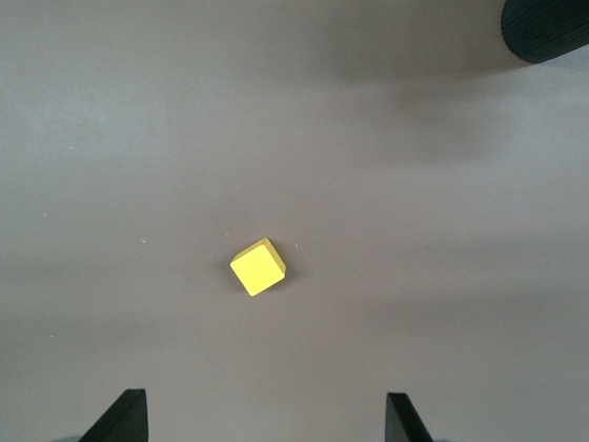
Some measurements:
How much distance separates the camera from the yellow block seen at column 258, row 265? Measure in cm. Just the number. 49
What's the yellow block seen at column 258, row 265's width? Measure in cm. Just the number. 6
